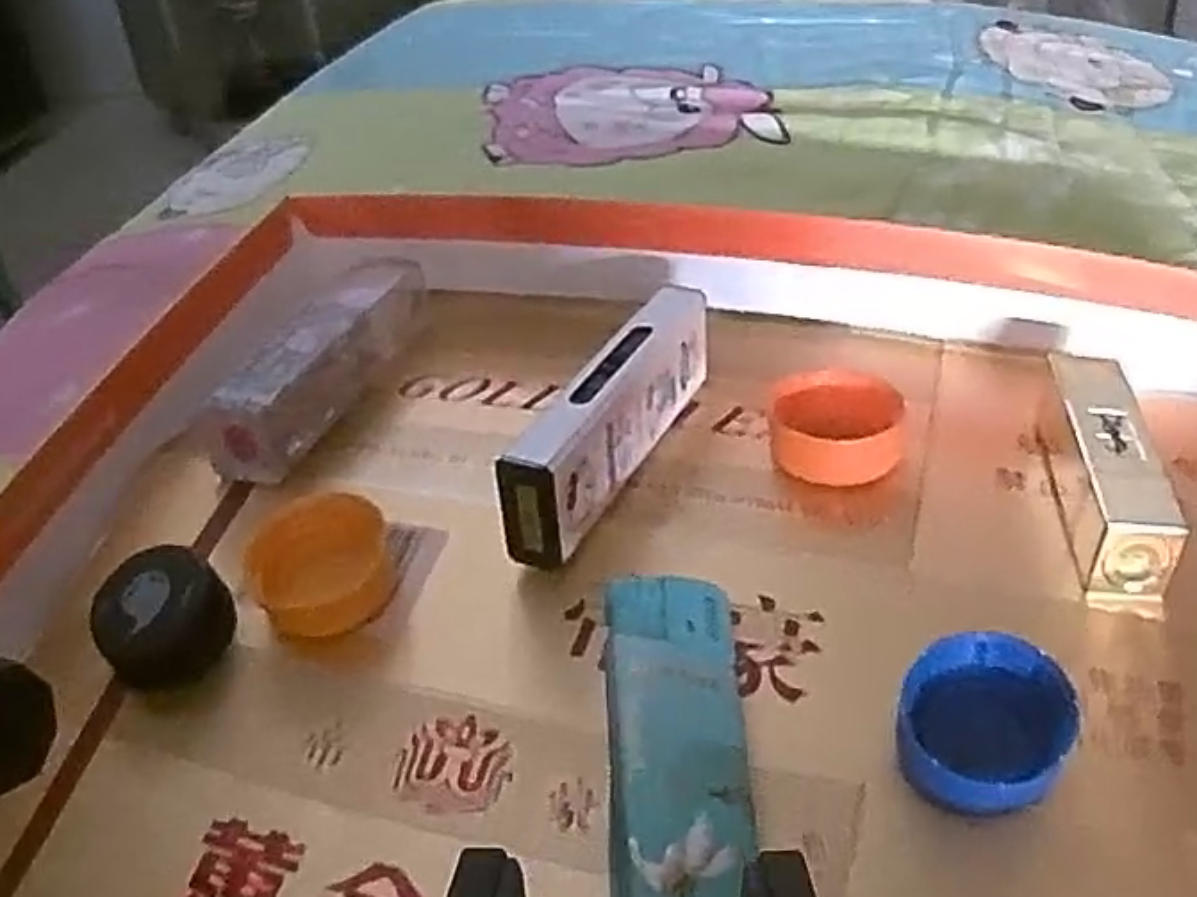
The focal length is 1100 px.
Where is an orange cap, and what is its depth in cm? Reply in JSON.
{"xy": [318, 567], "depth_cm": 21.0}
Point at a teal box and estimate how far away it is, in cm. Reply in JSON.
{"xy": [675, 805], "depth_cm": 16.8}
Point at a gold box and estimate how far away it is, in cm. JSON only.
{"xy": [1117, 484], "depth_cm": 19.9}
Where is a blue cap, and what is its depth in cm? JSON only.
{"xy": [987, 719], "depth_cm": 17.7}
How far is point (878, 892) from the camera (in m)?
0.168
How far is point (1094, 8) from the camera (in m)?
1.030
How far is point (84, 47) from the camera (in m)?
2.255
